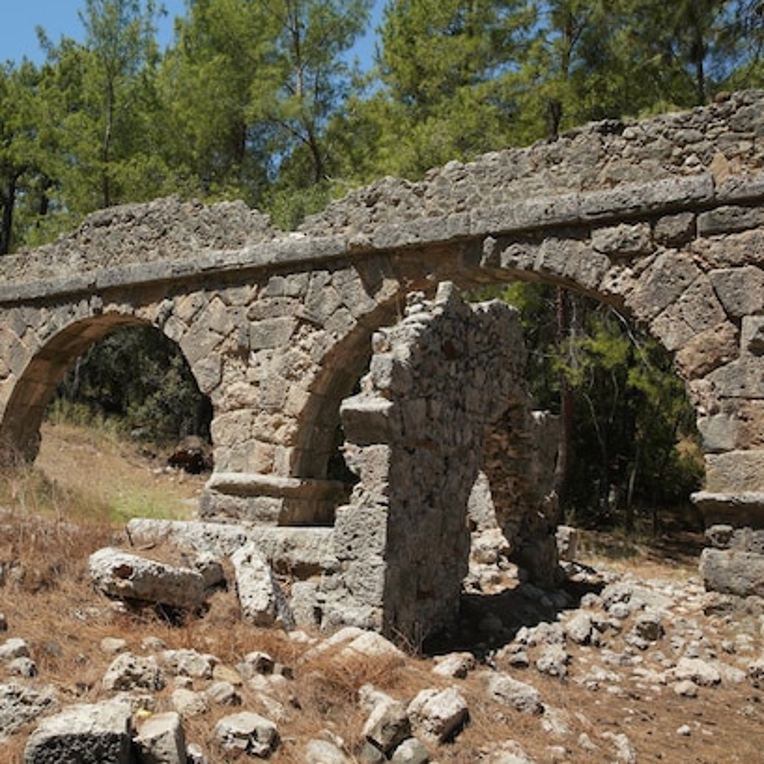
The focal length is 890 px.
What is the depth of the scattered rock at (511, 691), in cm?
453.9
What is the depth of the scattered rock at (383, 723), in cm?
382.8
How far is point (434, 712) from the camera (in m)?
4.062
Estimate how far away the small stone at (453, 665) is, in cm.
502.5
